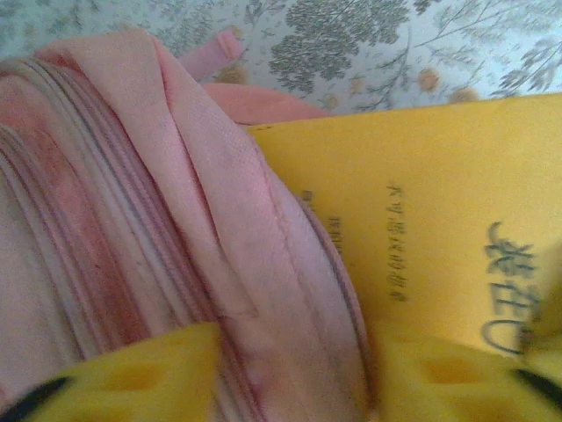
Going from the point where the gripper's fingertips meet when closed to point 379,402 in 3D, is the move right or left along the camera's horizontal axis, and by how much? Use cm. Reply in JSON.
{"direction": "right", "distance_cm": 1.7}

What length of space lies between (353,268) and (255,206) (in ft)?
0.101

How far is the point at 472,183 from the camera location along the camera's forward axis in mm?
79

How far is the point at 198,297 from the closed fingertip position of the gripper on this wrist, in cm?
2.8

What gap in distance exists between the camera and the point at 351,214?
3.56 inches

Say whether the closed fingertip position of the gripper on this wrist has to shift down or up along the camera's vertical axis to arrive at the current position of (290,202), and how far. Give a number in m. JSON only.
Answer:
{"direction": "up", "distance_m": 0.037}

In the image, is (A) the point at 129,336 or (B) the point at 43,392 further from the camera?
(A) the point at 129,336

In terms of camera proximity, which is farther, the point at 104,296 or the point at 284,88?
the point at 284,88

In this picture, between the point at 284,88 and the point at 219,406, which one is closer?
the point at 219,406

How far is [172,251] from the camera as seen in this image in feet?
0.315

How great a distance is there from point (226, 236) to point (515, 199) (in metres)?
0.069

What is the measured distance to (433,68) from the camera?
0.320m

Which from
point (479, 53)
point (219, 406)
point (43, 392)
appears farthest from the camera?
point (479, 53)

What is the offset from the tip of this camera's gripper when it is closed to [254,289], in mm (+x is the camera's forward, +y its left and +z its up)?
(-7, 9, 15)

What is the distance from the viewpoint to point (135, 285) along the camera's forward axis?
0.314ft

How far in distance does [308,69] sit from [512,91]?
191 mm

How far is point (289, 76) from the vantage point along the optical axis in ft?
1.066

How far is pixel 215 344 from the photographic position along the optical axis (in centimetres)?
7.8

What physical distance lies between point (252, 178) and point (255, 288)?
28 mm

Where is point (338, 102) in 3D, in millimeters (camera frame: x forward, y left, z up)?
(322, -51, 103)

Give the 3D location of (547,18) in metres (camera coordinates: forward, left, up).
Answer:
(0.318, -0.247, 0.180)

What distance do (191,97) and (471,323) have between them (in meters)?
0.092

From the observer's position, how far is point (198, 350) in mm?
74

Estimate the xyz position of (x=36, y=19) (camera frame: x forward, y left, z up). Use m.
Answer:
(0.339, 0.247, 0.191)

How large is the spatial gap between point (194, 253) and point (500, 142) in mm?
81

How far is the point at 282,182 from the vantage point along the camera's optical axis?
0.309ft

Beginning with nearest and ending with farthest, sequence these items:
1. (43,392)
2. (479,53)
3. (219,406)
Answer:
(43,392) < (219,406) < (479,53)
